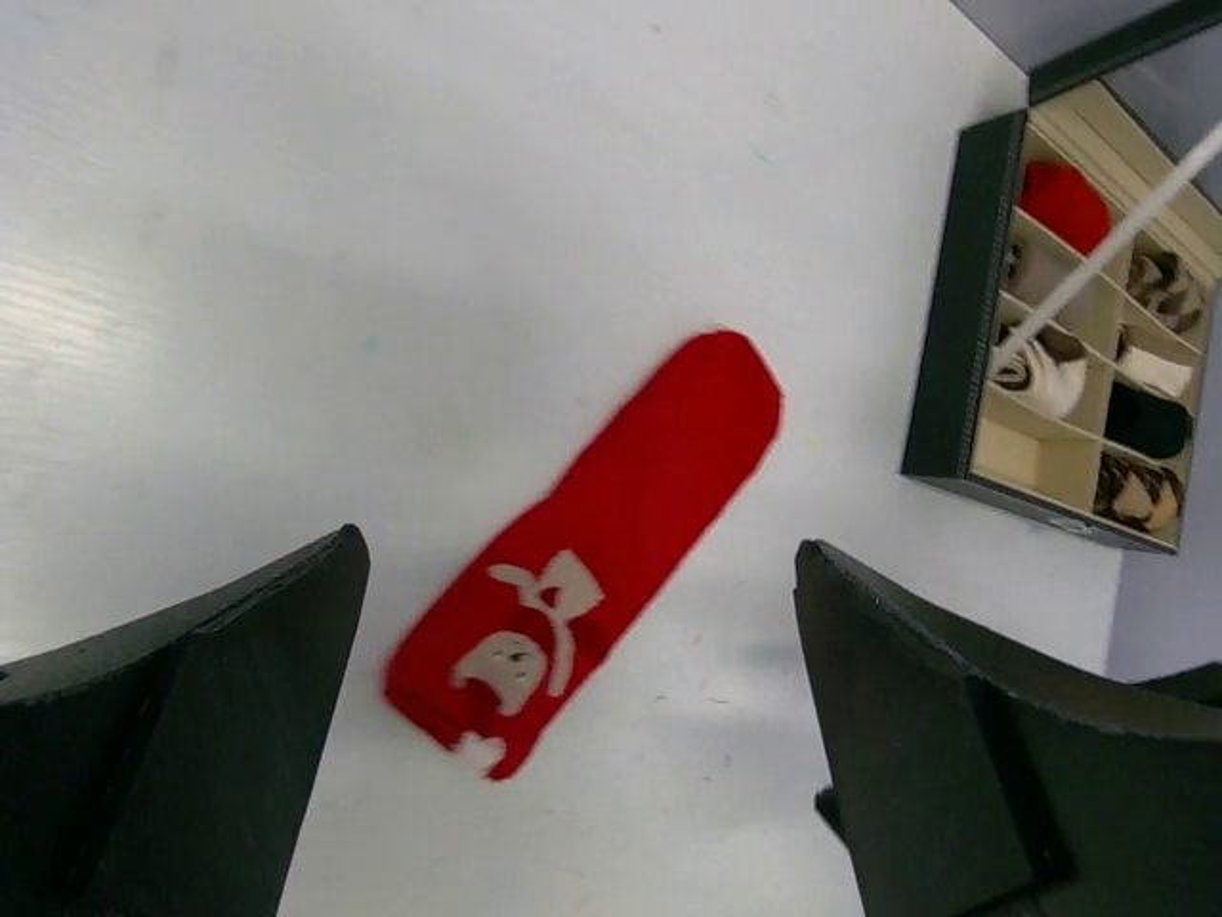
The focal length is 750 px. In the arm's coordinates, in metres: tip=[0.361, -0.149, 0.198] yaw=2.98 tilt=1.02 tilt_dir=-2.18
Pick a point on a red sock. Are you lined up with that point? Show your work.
Red sock: pixel (541, 606)
Going straight down, the gripper lands at: (331, 501)
Error right in the picture ~ 0.096 m
Error up in the picture ~ -0.051 m
Picture right, in the arm's axes = (cos(yaw), sin(yaw)) = (cos(2.98), sin(2.98)) = (-0.987, 0.161)
Picture up, in the arm's axes = (-sin(yaw), cos(yaw)) = (-0.161, -0.987)
Move = error right * picture right + error up * picture up = 0.096 * (-0.987, 0.161) + (-0.051) * (-0.161, -0.987) = (-0.087, 0.066) m
New position = tip + move = (0.361, -0.149) + (-0.087, 0.066) = (0.274, -0.083) m
Distance to move = sqrt((-0.087)**2 + 0.066**2) = 0.109 m
Lined up (within 0.02 m)? 0.109 >= 0.02, so no
